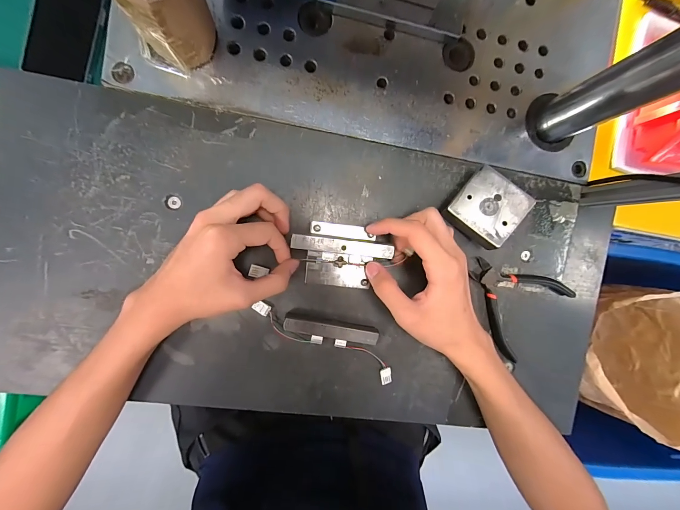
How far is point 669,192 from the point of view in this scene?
25.3 cm

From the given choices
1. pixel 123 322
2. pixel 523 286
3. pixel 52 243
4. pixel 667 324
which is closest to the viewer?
pixel 123 322

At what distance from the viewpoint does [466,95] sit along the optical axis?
1.028 ft

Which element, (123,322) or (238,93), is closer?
(123,322)

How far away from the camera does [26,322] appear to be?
10.87 inches

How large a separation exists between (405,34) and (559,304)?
0.345 m

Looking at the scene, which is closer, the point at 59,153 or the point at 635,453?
the point at 59,153

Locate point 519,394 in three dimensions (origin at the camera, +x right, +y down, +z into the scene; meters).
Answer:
(0.182, 0.141, 0.293)

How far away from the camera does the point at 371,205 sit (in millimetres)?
306

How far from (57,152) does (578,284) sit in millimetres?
561

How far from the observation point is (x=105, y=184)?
274 mm

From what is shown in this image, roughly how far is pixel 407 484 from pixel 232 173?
44.4cm

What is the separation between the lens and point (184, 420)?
464mm

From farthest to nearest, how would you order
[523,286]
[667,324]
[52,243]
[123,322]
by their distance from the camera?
[667,324] > [523,286] > [52,243] > [123,322]

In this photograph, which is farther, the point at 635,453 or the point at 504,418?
the point at 635,453

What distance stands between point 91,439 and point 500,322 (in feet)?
1.400

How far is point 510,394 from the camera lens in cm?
28.4

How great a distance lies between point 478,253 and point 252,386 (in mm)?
285

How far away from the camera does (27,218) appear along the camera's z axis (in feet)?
0.884

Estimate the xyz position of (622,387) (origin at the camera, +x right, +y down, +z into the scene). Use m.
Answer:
(0.793, 0.374, 0.814)

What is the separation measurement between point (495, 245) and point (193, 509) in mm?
529

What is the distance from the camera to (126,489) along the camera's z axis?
1.229 ft

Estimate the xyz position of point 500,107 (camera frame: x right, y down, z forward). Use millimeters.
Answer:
(178, -163, 320)
